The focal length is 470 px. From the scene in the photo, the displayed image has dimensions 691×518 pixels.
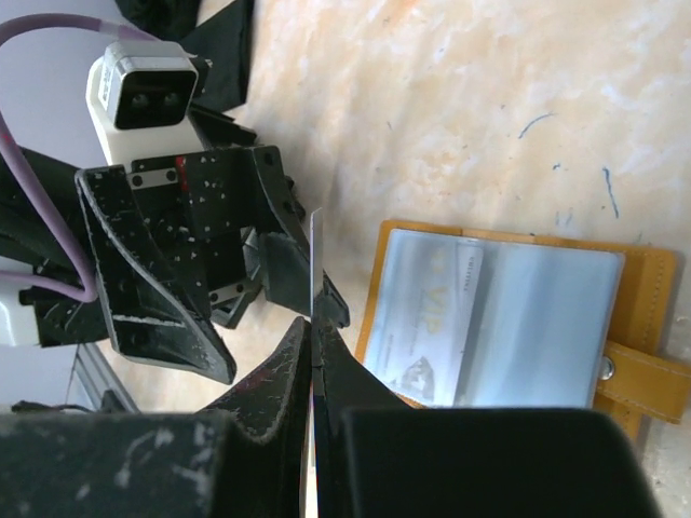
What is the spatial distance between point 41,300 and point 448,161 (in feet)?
0.96

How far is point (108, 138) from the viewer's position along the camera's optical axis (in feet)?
0.80

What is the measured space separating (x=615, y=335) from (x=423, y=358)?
0.10 metres

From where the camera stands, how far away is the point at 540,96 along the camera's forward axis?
9.57 inches

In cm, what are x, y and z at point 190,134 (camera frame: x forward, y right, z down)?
(27.6, -9.3, -7.5)

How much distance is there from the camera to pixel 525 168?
243 millimetres

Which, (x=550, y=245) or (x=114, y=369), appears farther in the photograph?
(x=114, y=369)

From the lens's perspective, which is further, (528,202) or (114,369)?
(114,369)

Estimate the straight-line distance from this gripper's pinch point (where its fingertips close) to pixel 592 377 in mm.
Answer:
116

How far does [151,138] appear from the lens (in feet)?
0.85

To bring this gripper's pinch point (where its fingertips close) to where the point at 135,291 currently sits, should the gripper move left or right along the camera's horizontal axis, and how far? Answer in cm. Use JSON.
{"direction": "left", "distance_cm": 10.1}

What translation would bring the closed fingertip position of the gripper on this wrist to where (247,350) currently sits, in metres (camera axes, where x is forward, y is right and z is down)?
(0.260, -0.077, 0.059)

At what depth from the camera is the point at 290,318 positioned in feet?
1.21

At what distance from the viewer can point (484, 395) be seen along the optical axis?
0.23 m

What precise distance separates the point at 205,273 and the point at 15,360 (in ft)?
2.20

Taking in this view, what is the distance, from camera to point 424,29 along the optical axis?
308 millimetres

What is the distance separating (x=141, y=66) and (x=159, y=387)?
16.36 inches

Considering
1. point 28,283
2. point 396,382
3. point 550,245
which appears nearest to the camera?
point 550,245

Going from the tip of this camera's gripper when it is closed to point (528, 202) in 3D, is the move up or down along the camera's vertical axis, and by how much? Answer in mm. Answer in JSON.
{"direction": "up", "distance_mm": 50}

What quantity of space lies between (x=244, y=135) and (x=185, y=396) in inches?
10.87

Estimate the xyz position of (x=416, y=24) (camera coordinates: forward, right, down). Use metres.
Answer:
(0.316, 0.047, -0.158)

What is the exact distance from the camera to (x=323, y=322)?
13.6cm

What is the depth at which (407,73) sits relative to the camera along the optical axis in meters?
0.32

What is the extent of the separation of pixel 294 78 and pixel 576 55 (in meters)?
0.25

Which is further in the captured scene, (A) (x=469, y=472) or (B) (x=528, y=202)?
(B) (x=528, y=202)

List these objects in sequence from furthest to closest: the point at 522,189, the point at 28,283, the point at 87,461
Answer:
the point at 28,283
the point at 522,189
the point at 87,461

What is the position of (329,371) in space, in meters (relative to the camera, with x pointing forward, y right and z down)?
(0.096, -0.003, 0.023)
